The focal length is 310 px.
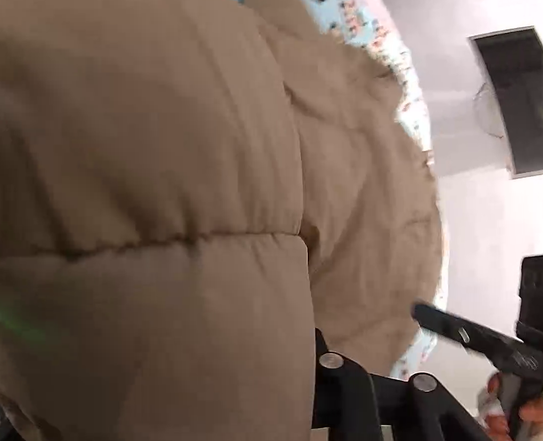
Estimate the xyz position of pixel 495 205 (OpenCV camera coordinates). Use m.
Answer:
(1.103, -0.073, 1.225)

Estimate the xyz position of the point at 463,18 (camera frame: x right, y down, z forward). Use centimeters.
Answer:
(111.3, -111.9, 120.6)

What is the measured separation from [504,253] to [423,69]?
104.0cm

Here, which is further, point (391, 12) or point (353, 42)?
point (391, 12)

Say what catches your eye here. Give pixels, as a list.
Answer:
- jacket [137,180]
- dark framed panel [533,105]

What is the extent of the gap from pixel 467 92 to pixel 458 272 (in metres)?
0.914

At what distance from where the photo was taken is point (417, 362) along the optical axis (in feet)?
1.583

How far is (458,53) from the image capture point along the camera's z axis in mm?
1267

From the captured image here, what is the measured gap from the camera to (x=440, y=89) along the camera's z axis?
4.456 ft

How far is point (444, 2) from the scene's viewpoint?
1.249 m

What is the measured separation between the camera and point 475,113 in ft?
4.128

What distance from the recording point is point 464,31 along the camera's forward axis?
1.218 m

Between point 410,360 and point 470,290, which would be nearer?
point 410,360

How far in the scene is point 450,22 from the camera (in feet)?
4.132

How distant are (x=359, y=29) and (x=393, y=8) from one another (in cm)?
145.2

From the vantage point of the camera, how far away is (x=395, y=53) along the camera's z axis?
66.6 centimetres

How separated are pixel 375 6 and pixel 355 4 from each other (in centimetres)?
29.1
